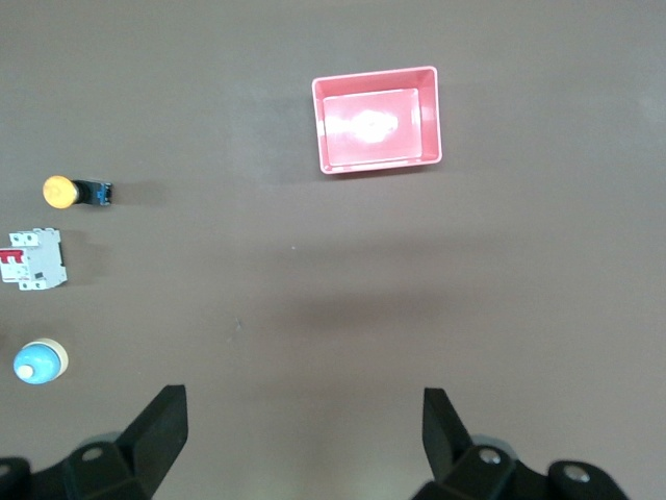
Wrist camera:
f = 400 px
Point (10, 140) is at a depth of 54.1 cm.
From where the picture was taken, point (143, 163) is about 54.5 cm away.
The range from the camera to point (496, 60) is 52.0 cm.
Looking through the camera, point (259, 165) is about 54.4 cm away.
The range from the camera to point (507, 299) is 57.3 cm.
